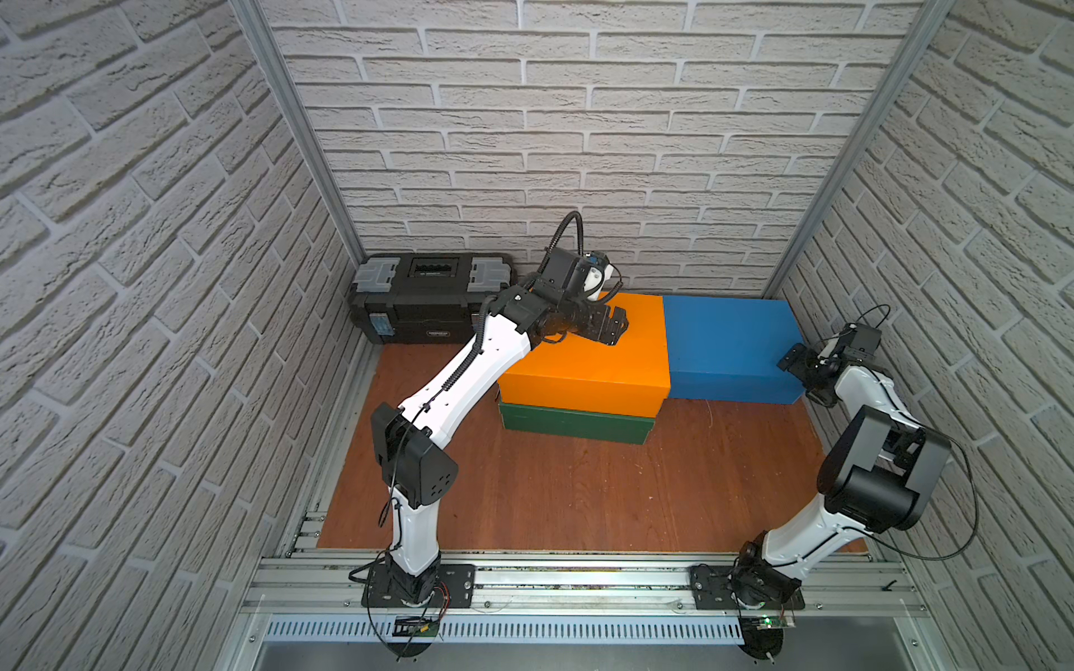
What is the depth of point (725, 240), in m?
1.12
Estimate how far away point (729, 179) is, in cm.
97.4
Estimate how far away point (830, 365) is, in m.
0.69
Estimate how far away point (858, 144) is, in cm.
87.3
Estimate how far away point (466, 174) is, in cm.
95.9
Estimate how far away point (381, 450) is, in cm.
50.4
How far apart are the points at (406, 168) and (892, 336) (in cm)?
109.9
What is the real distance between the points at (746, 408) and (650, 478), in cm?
31.6
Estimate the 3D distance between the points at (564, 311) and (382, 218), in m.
0.69
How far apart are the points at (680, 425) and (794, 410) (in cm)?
29.8
